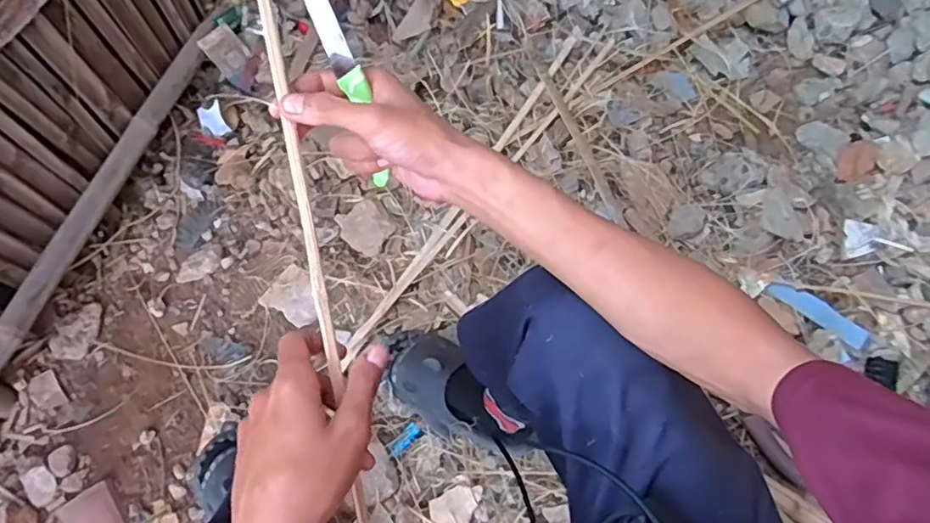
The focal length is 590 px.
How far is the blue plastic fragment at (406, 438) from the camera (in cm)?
99.3
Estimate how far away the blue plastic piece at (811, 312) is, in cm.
108.3
